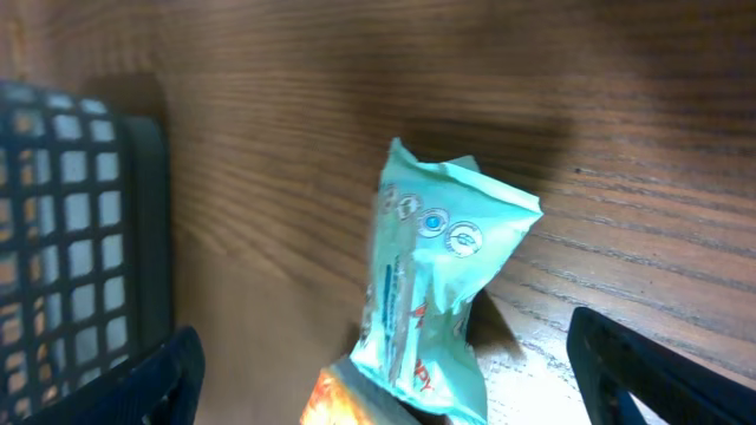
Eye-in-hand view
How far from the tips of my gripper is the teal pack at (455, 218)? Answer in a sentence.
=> The gap from the gripper tips to the teal pack at (455, 218) is around 73 mm.
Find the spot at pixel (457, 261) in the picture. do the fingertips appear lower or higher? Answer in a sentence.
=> The fingertips are lower in the picture.
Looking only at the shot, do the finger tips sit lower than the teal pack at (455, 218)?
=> Yes.
